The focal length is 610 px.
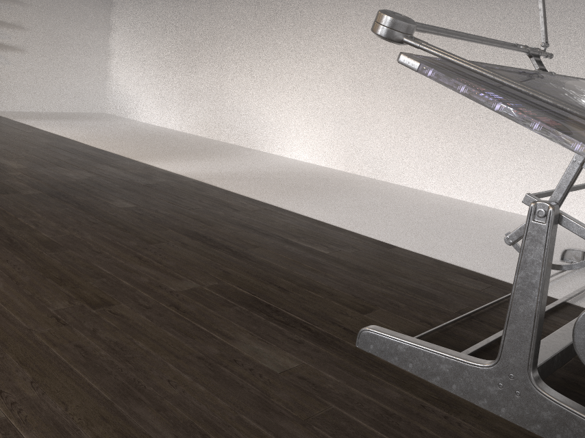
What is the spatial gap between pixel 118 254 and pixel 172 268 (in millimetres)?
277

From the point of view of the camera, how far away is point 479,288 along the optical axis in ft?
8.63

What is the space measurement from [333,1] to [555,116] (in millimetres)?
4038

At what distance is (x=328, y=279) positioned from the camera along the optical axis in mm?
2533

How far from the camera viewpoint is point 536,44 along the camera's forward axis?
4.02 metres

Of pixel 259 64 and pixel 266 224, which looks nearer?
pixel 266 224

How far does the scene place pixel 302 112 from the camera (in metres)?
5.53

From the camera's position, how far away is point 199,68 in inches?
255

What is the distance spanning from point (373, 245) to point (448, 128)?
1.82 metres

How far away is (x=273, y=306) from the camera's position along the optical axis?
2.20 m

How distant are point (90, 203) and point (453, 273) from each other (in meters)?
1.93

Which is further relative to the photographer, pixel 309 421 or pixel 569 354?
pixel 569 354

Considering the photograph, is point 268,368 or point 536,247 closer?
point 536,247

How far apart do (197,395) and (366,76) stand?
3880 mm

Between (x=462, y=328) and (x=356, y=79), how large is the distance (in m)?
3.27

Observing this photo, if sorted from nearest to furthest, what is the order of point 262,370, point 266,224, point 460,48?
point 262,370, point 266,224, point 460,48

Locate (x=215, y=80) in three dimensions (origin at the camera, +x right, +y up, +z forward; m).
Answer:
(-0.82, 1.47, 6.32)

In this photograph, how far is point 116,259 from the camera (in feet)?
8.18

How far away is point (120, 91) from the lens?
7.62 metres

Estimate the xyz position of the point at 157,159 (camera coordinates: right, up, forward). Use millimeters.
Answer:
(-1099, 481, 4882)

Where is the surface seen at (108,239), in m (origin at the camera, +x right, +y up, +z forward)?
(-0.83, -0.09, 2.73)

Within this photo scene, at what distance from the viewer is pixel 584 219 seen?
3968 mm

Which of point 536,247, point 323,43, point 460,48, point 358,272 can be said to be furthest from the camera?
point 323,43
